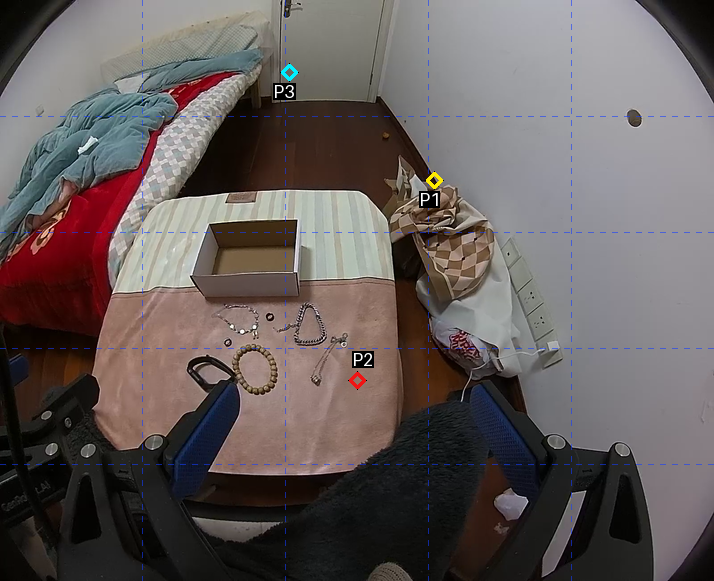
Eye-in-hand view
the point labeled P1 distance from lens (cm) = 132
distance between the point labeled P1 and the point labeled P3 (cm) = 164
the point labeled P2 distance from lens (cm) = 41
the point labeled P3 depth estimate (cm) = 164
